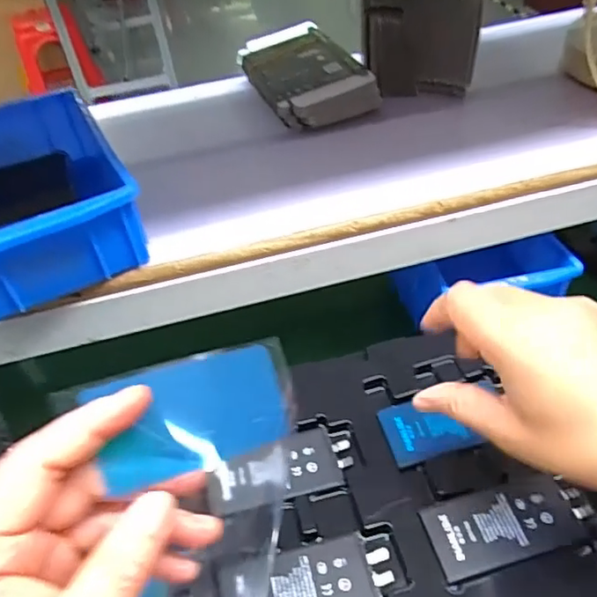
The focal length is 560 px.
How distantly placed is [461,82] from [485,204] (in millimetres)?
148

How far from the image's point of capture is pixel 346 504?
341 millimetres

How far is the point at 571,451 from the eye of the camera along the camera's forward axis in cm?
23.9

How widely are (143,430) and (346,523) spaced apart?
170 millimetres

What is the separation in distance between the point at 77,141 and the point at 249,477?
32.3 centimetres

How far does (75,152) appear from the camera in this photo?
0.485 m

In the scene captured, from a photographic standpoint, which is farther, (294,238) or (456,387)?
(294,238)

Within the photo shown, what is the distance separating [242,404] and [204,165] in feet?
1.182

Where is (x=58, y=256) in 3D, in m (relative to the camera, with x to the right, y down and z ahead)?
(-0.151, -0.026, 0.350)

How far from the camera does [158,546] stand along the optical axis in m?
0.199

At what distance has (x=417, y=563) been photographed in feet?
1.027

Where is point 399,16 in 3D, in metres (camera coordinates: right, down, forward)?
(0.087, -0.244, 0.482)

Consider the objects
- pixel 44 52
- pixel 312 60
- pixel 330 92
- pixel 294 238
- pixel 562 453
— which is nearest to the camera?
pixel 562 453

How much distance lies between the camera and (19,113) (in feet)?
1.485

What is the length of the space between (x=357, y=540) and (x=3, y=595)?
0.204 m

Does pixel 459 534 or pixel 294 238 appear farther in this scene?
pixel 294 238

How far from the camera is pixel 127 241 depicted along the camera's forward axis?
36.6 centimetres

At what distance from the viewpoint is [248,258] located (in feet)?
1.305

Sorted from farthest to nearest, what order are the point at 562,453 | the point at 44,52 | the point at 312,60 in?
the point at 44,52, the point at 312,60, the point at 562,453

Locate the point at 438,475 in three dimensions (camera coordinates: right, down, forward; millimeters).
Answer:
(87, 111, 348)

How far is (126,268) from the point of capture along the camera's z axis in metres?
0.379

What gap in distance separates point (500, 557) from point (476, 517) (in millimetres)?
24

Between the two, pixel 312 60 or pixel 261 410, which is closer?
pixel 261 410
